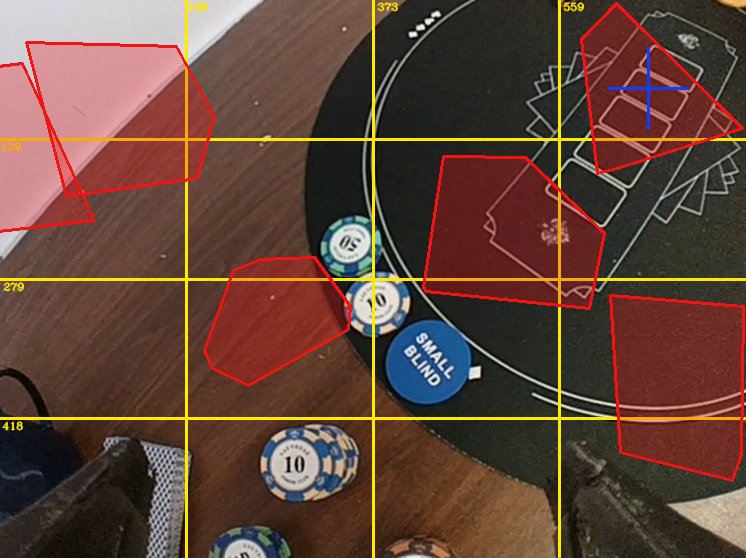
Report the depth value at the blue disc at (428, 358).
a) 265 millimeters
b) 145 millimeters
a)
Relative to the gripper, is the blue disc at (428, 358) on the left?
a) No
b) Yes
a)
